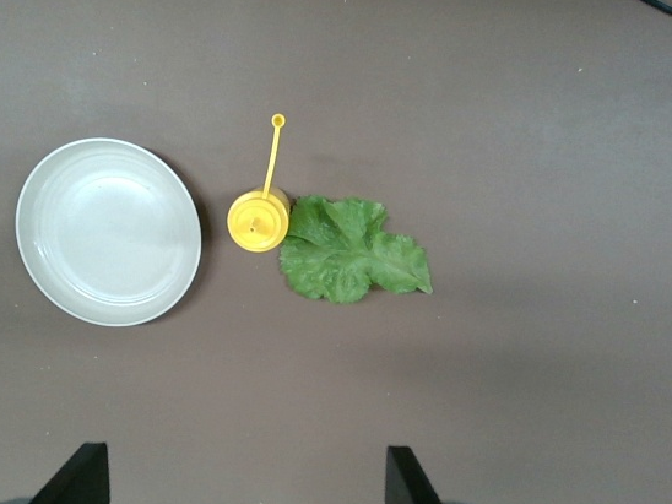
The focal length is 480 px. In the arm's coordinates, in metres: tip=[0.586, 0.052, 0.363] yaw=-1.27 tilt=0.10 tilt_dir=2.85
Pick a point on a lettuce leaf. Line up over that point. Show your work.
Lettuce leaf: at (353, 249)
Going straight down, the gripper lands at: (288, 273)
Offset right in the picture ≈ 0.070 m
Offset up in the picture ≈ 0.025 m
Picture right, in the arm's axes = (cos(yaw), sin(yaw)) = (cos(-1.27), sin(-1.27)) = (0.296, -0.955)
Picture up, in the arm's axes = (-sin(yaw), cos(yaw)) = (0.955, 0.296)
Move = offset right · picture right + offset up · picture up = 0.070 · (0.296, -0.955) + 0.025 · (0.955, 0.296) = (0.045, -0.059) m
New position = tip + move = (0.586, 0.052) + (0.045, -0.059) = (0.631, -0.007) m
Distance to move = √(0.045² + (-0.059)²) = 0.074 m
Lined up to begin with (within 0.02 m)? 0.074 ≥ 0.02, so no
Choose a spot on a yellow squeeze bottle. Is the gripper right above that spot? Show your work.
Yellow squeeze bottle: at (258, 218)
Going straight down, the gripper lands at: (288, 273)
Offset right in the picture ≈ -0.016 m
Offset up in the picture ≈ 0.068 m
Picture right, in the arm's axes = (cos(yaw), sin(yaw)) = (cos(-1.27), sin(-1.27)) = (0.296, -0.955)
Picture up, in the arm's axes = (-sin(yaw), cos(yaw)) = (0.955, 0.296)
Move = offset right · picture right + offset up · picture up = -0.016 · (0.296, -0.955) + 0.068 · (0.955, 0.296) = (0.060, 0.035) m
New position = tip + move = (0.586, 0.052) + (0.060, 0.035) = (0.646, 0.087) m
Distance to move = √(0.060² + 0.035²) = 0.069 m
Lined up (within 0.02 m)? 0.069 ≥ 0.02, so no
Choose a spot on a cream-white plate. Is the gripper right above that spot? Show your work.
Cream-white plate: at (108, 231)
Going straight down, the gripper lands at: (288, 273)
Offset right in the picture ≈ -0.194 m
Offset up in the picture ≈ 0.047 m
Picture right, in the arm's axes = (cos(yaw), sin(yaw)) = (cos(-1.27), sin(-1.27)) = (0.296, -0.955)
Picture up, in the arm's axes = (-sin(yaw), cos(yaw)) = (0.955, 0.296)
Move = offset right · picture right + offset up · picture up = -0.194 · (0.296, -0.955) + 0.047 · (0.955, 0.296) = (-0.013, 0.199) m
New position = tip + move = (0.586, 0.052) + (-0.013, 0.199) = (0.573, 0.251) m
Distance to move = √((-0.013)² + 0.199²) = 0.199 m
Lined up (within 0.02 m)? 0.199 ≥ 0.02, so no
